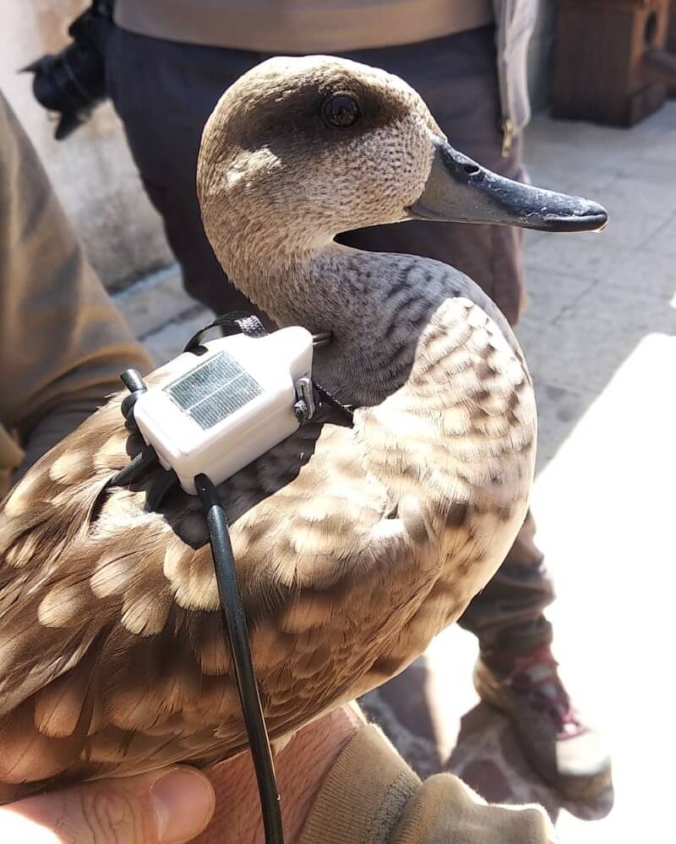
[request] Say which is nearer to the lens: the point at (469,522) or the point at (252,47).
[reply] the point at (469,522)
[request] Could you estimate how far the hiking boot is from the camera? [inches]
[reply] 57.3 inches
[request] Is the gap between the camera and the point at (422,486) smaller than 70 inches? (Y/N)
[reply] Y
